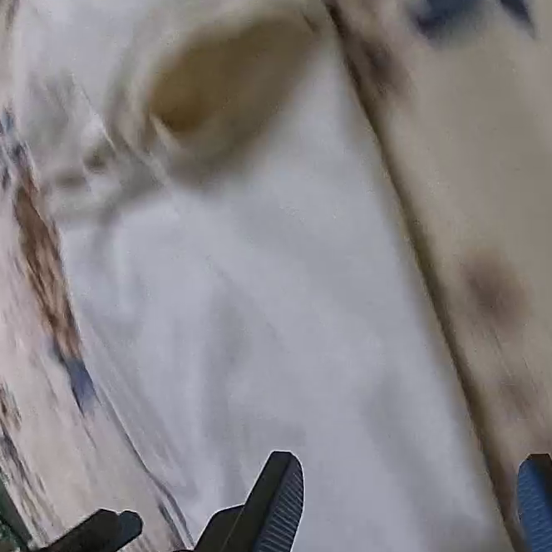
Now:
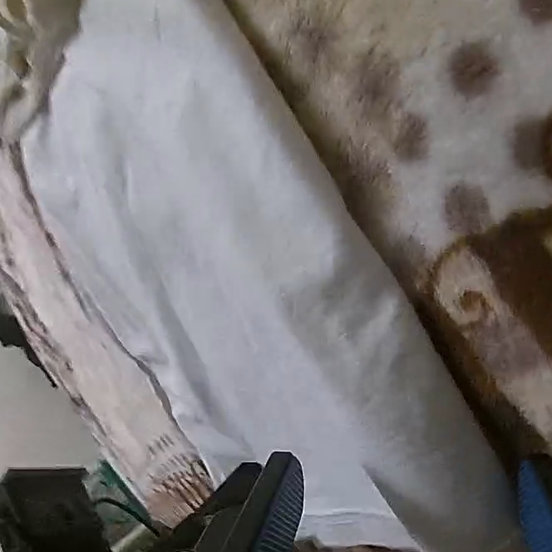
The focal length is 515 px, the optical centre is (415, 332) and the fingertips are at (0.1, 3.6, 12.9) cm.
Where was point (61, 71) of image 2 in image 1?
[153, 200]
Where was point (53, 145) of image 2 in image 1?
[111, 259]
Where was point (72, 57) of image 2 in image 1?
[185, 208]
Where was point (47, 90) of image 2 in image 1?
[121, 202]
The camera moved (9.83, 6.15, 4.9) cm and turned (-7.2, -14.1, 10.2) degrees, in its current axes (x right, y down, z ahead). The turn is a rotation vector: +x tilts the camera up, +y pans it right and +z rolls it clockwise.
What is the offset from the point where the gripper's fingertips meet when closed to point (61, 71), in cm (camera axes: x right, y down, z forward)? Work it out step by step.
Same point in image 1: (153, 200)
Lens distortion: too large to triangulate
Estimated depth ~ 18.1 cm
Right of the camera ~ -17.2 cm
Down from the camera ~ -12.7 cm
Offset = (right, down, depth) - fingertips = (-17.2, -12.7, 18.1) - (0.1, 3.6, 12.9) = (-17.3, -16.3, 5.2) cm
Between the fingers? no
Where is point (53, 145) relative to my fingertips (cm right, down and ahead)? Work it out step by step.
Same point in image 1: (111, 259)
Lens distortion: too large to triangulate
Estimated depth ~ 21.6 cm
Right of the camera ~ -19.8 cm
Down from the camera ~ -10.2 cm
Offset = (right, down, depth) - fingertips = (-19.8, -10.2, 21.6) - (0.1, 3.6, 12.9) = (-19.9, -13.8, 8.7) cm
Between the fingers? no
